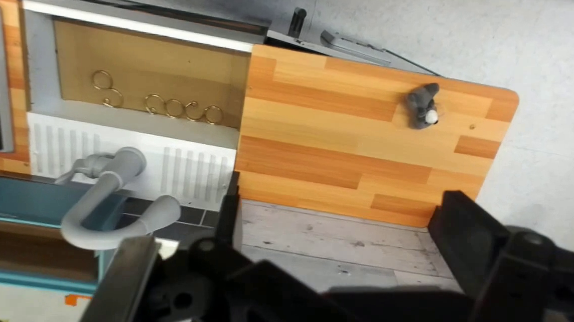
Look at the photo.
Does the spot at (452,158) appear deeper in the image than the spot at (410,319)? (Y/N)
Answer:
Y.
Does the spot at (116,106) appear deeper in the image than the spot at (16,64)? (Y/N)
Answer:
Y.
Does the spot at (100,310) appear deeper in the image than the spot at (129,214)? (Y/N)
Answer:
N.
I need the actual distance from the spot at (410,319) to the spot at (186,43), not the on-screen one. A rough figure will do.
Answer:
61 cm.
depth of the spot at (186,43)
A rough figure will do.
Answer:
61 cm.
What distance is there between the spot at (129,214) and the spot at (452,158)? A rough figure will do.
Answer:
54 cm.
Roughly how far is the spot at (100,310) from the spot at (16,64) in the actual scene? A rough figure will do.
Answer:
62 cm.
